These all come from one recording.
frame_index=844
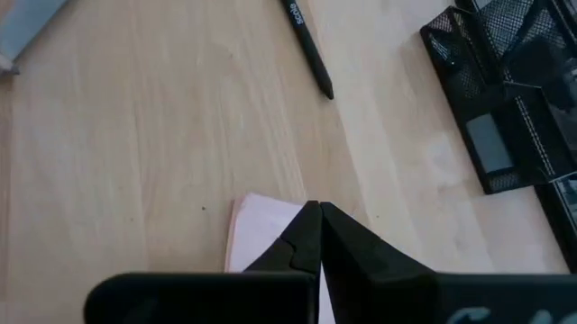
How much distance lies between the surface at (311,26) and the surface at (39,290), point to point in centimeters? around 23.6 cm
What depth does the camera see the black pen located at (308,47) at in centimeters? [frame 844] around 22.0 cm
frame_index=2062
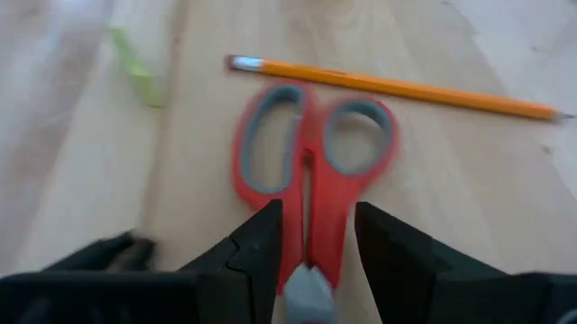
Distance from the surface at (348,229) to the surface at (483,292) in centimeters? around 7.9 cm
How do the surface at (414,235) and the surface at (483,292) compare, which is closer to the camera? the surface at (483,292)
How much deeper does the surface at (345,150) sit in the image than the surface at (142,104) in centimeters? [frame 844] around 6.7 cm
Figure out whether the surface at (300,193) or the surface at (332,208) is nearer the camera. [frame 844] the surface at (332,208)
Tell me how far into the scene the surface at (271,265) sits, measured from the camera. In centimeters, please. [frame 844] around 6.0 cm
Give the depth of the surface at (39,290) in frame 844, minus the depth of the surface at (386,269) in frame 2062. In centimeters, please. 3.0 cm
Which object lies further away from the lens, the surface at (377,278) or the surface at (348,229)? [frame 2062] the surface at (348,229)
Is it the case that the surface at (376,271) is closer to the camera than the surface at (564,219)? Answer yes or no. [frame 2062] yes
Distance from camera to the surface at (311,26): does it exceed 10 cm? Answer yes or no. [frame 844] yes
